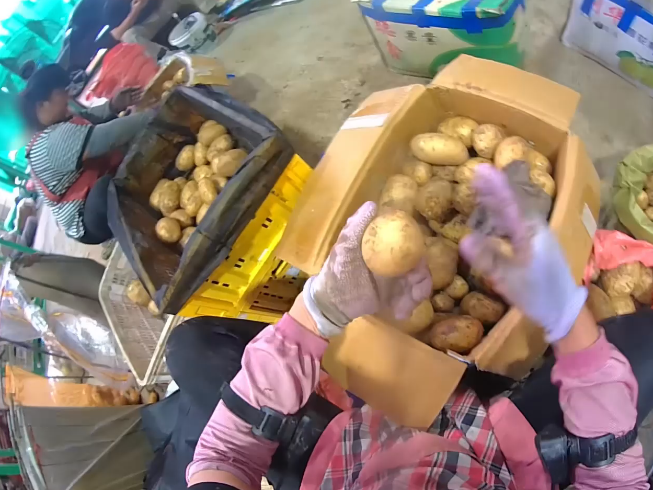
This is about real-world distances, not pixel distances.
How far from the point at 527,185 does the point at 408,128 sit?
261 millimetres

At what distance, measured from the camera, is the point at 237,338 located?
470 millimetres

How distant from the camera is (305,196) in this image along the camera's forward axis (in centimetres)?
65.0

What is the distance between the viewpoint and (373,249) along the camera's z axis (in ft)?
0.920

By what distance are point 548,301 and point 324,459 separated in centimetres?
37.3

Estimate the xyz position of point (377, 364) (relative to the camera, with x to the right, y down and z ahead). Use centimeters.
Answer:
(7.3, 17.9, 45.5)

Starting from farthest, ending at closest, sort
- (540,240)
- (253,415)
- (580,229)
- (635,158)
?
(635,158)
(580,229)
(253,415)
(540,240)

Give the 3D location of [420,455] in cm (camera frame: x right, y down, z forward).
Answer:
(11.1, 26.8, 33.3)

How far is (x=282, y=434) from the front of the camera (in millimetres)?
332

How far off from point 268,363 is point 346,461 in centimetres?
20.8

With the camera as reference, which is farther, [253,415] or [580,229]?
[580,229]

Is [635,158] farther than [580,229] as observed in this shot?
Yes

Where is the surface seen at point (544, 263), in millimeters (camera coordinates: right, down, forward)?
(179, 12, 222)

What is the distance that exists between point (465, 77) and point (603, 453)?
25.39 inches

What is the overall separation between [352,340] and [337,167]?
1.046ft

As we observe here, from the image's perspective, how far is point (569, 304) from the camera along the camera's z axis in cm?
21.4

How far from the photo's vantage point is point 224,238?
1.971 feet

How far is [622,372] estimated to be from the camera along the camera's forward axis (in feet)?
0.593

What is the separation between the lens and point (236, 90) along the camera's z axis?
1.443 meters

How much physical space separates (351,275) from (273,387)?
0.491ft

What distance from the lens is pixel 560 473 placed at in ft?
0.671

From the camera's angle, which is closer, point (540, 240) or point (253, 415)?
point (540, 240)

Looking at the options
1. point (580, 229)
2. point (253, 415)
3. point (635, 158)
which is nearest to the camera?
point (253, 415)
